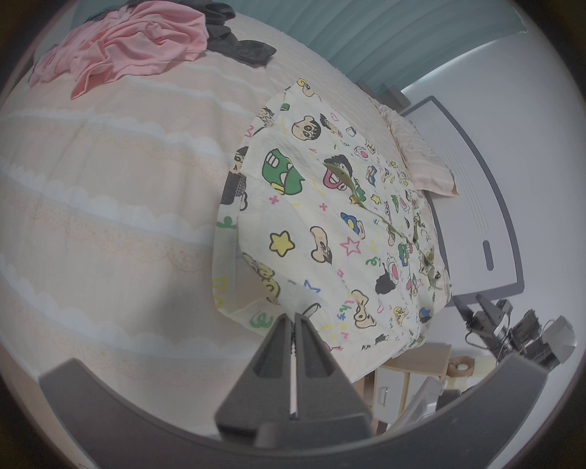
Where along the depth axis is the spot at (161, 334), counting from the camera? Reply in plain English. The spot at (161, 334) lies at roughly 69 mm from the camera.
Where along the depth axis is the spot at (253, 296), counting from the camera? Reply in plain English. The spot at (253, 296) lies at roughly 108 mm from the camera.
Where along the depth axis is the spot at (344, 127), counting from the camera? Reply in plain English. The spot at (344, 127) lies at roughly 298 mm from the camera.
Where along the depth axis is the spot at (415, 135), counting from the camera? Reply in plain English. The spot at (415, 135) lies at roughly 770 mm from the camera.
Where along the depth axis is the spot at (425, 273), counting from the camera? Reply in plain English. The spot at (425, 273) lies at roughly 312 mm from the camera.
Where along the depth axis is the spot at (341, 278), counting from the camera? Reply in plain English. The spot at (341, 278) lies at roughly 160 mm from the camera.
